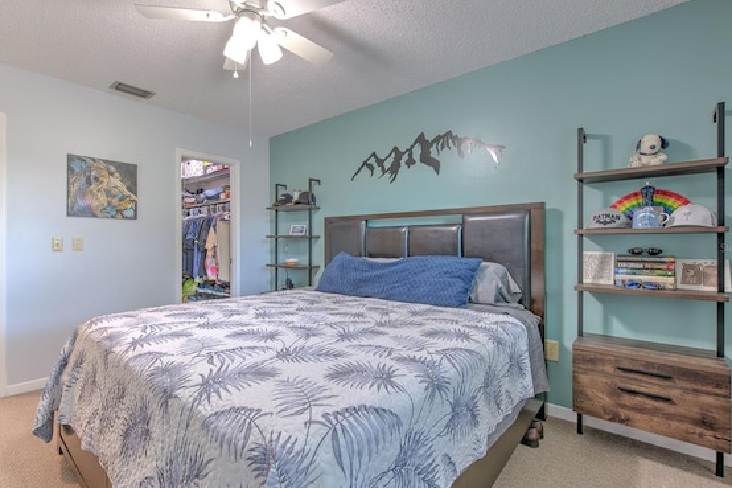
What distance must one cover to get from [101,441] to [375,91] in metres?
2.99

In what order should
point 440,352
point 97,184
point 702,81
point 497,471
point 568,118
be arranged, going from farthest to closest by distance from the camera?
1. point 97,184
2. point 568,118
3. point 702,81
4. point 497,471
5. point 440,352

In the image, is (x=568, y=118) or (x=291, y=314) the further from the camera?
(x=568, y=118)

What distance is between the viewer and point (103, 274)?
305cm

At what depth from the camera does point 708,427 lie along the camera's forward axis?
5.81 feet

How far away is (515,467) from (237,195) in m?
3.60

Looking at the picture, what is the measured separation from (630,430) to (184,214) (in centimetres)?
584

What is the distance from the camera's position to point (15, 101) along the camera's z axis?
8.47 feet

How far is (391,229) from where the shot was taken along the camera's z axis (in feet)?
10.4

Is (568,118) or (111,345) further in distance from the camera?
(568,118)

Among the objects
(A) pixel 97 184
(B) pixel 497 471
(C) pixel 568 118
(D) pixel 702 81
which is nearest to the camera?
(B) pixel 497 471

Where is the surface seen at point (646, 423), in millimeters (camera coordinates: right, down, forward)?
(1422, 917, 1908)

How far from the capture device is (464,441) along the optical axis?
126 cm

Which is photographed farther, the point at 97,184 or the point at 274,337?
the point at 97,184

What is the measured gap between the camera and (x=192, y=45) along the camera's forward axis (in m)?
2.35

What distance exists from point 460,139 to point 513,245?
95 cm

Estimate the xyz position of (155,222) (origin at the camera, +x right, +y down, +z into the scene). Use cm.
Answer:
(-208, -21, 340)

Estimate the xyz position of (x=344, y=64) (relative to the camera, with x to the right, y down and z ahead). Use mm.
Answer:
(-170, -1326, 2656)

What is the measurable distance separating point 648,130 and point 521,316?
132 centimetres

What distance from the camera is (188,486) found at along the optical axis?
0.83 metres

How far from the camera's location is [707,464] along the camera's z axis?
196cm

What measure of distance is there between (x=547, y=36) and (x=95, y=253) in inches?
152

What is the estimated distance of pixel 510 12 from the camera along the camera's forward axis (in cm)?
212
